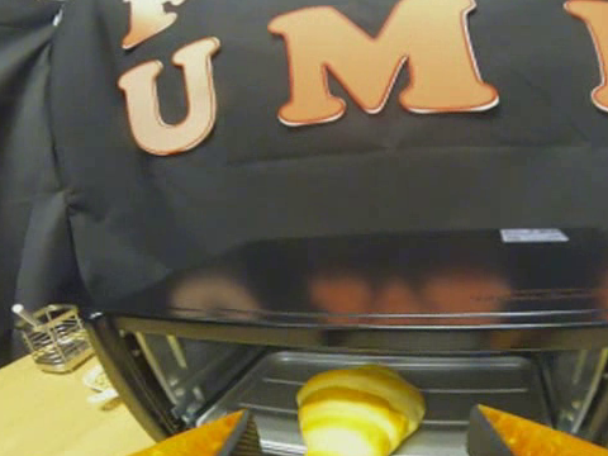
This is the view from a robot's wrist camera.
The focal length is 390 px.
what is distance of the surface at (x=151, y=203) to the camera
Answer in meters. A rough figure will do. Roughly 0.84m
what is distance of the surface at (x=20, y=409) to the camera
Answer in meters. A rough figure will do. Roughly 0.33m
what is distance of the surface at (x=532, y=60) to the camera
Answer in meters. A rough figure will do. Roughly 0.48m
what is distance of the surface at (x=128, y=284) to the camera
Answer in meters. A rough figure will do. Roughly 0.89m
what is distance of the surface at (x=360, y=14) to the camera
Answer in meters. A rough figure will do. Roughly 0.58m
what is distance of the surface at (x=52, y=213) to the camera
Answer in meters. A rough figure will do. Roughly 0.82m
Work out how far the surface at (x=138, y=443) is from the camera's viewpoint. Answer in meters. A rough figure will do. Roughly 0.29m
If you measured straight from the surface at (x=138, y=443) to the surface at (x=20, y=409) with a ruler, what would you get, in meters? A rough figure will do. Roughly 0.22m
